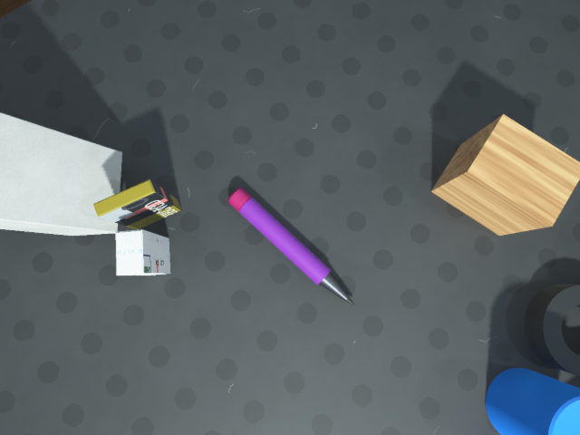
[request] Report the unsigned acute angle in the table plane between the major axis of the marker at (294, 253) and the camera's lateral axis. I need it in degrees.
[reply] about 43°
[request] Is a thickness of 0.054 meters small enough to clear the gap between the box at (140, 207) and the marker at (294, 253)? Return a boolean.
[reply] false
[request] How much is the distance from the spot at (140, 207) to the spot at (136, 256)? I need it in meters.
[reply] about 0.029 meters
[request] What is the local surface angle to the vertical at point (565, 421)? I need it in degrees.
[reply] about 90°
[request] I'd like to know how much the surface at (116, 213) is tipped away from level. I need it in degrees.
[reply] about 88°
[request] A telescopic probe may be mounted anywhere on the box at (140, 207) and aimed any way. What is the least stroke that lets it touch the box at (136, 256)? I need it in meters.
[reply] about 0.009 meters
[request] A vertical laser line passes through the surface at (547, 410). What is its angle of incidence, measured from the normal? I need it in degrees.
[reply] about 90°
